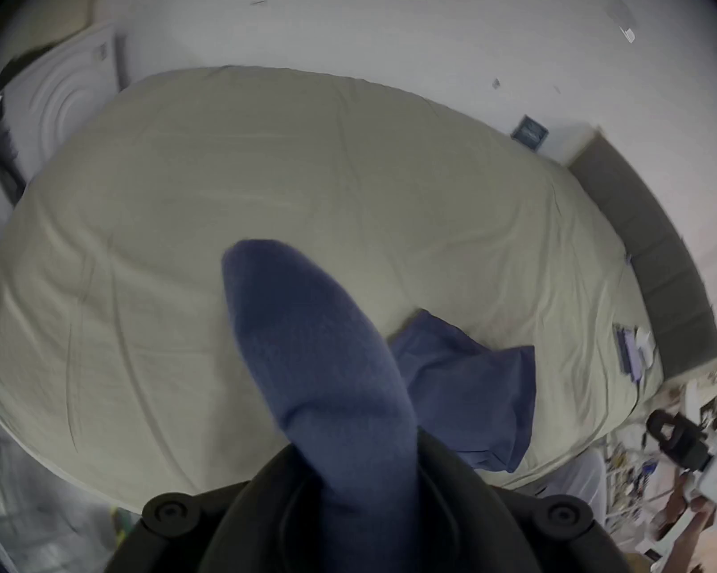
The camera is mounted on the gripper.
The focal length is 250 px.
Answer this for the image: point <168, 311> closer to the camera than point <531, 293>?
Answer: Yes.
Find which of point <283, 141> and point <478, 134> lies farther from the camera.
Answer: Point <478, 134>.
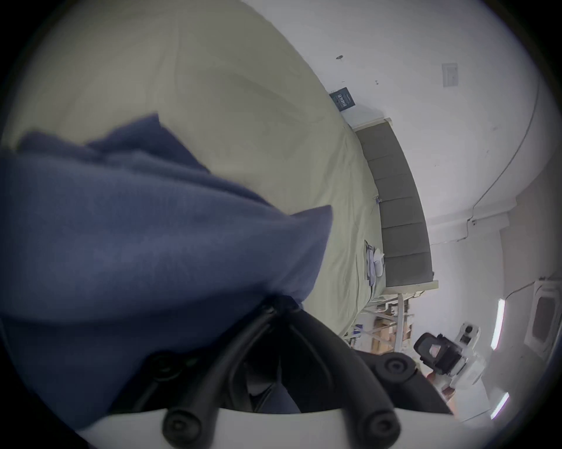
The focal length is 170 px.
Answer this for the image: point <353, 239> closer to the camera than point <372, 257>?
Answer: Yes.
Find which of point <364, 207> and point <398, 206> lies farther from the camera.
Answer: Point <398, 206>.
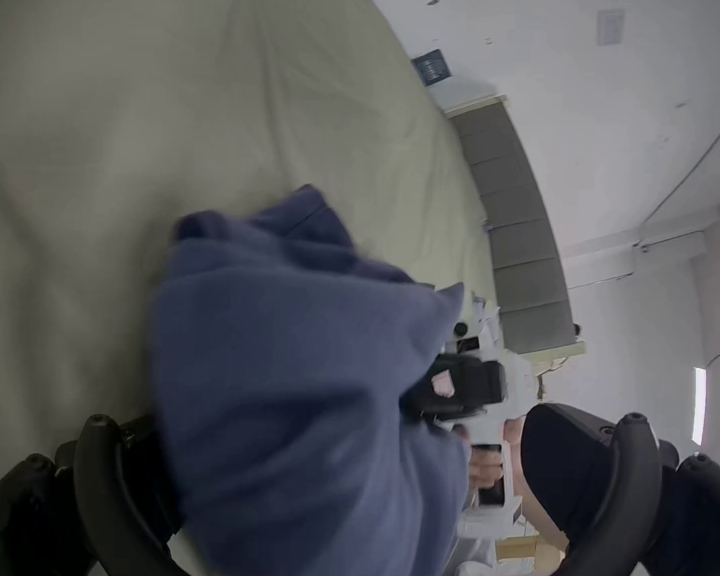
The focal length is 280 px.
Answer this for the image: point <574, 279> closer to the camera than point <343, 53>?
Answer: No.
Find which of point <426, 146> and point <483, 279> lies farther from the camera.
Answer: Point <483, 279>.
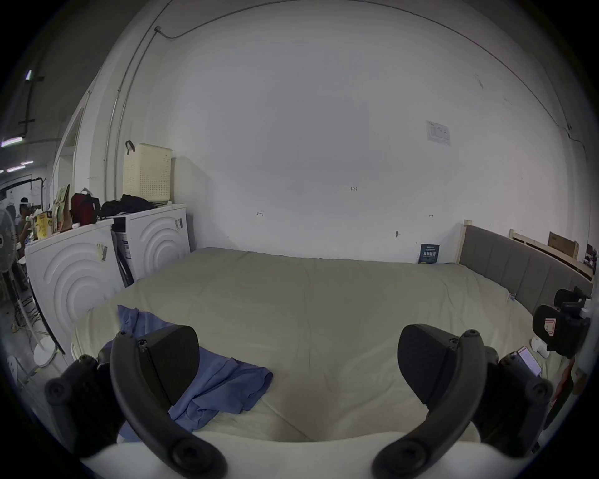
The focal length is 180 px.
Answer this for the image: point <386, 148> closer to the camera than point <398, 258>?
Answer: Yes.
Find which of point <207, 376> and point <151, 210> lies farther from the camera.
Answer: Point <151, 210>.
